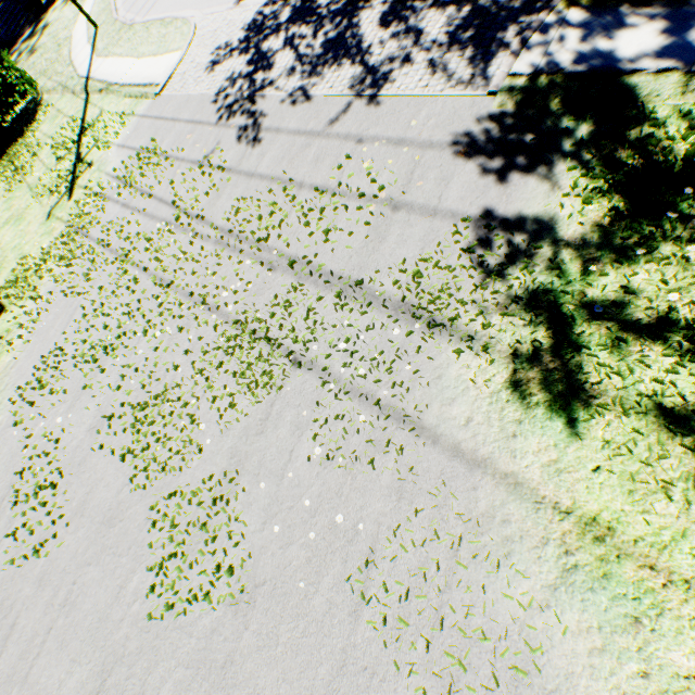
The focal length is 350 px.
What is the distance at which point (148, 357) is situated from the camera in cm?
607

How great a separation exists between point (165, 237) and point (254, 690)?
750 centimetres

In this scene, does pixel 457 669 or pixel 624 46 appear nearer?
pixel 457 669

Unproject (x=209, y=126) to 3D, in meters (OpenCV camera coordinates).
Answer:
(-3.33, -5.32, 8.37)

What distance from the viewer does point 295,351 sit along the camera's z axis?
4895 millimetres

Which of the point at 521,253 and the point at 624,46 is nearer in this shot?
the point at 521,253

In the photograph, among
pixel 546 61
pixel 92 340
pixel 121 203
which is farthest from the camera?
pixel 121 203

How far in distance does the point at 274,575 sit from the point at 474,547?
7.22 feet

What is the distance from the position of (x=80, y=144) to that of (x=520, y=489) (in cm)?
1530

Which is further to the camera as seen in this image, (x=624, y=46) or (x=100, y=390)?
(x=100, y=390)

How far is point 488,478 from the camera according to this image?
3.41 m

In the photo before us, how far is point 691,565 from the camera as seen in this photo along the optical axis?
2676 millimetres

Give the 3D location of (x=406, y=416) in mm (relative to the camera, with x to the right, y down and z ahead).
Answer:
(668, 779, 3924)

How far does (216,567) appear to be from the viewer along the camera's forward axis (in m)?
4.10

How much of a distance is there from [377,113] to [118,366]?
21.2ft

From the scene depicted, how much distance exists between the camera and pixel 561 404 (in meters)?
3.40

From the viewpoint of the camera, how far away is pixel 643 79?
4.23 metres

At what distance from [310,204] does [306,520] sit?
4784 mm

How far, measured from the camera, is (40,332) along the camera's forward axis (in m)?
7.88

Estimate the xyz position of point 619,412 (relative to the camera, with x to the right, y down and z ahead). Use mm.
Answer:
(2452, 583, 3133)

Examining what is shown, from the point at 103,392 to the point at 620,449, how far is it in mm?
7481

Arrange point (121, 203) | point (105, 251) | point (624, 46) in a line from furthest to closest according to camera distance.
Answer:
point (121, 203) > point (105, 251) > point (624, 46)

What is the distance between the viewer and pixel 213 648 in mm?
3840
